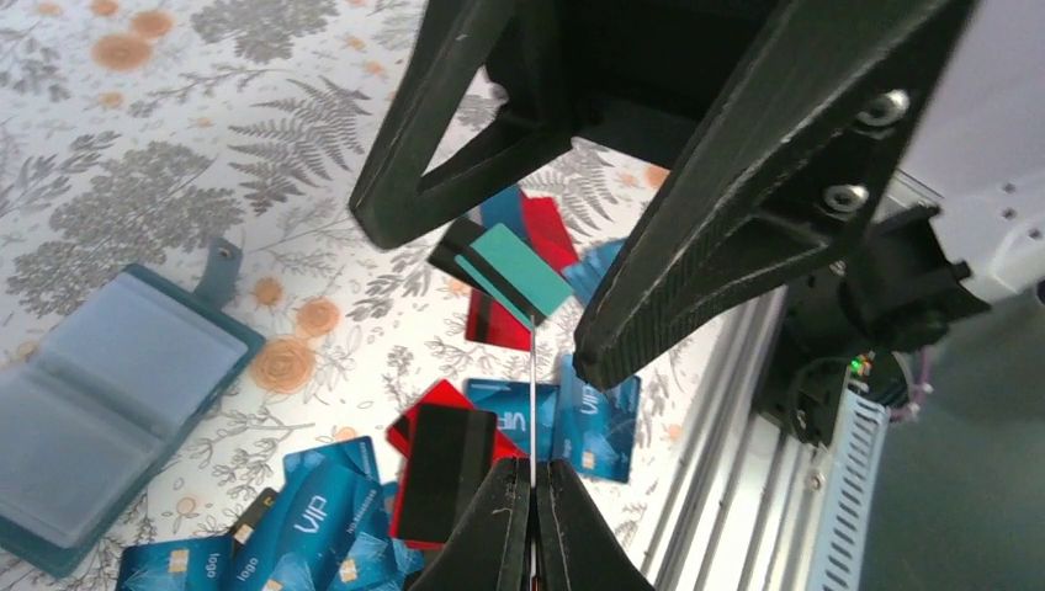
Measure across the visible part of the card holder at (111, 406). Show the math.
Actual size ≈ 10.4 cm
Opposite edges: (47, 334), (179, 449)
Size in pixels = √((179 - 47)² + (449 - 334)²) = 175 px
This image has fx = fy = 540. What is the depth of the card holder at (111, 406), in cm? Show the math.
Depth = focal length · actual size / size in pixels = 540 · 10.4 / 175 = 32.1 cm
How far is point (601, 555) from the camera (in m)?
0.06
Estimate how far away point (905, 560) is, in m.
0.41
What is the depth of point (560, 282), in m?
0.44
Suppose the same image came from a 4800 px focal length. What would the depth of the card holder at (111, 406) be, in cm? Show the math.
Depth = focal length · actual size / size in pixels = 4800 · 10.4 / 175 = 285.3 cm
